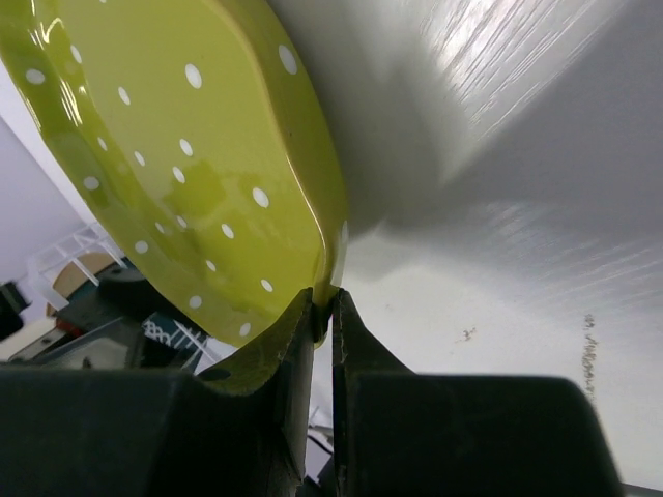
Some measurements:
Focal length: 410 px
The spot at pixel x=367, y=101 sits 11.0 cm from the camera.
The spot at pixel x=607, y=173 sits 8.2 cm from the camera.
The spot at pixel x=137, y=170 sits 22.2 cm from the camera.
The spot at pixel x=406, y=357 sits 22.5 cm from the camera.
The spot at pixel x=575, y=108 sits 7.7 cm from the camera.
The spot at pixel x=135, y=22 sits 14.1 cm from the camera.
